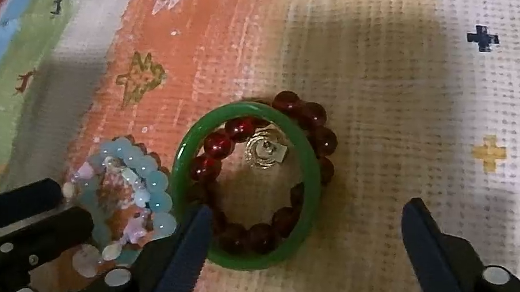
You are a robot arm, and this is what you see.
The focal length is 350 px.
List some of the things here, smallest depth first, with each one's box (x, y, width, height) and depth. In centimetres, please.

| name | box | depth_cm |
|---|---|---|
| dark red bead bracelet | [189, 91, 149, 164] | 14.4 |
| light blue bead bracelet | [63, 137, 114, 141] | 15.6 |
| green jade bangle | [170, 102, 151, 168] | 15.8 |

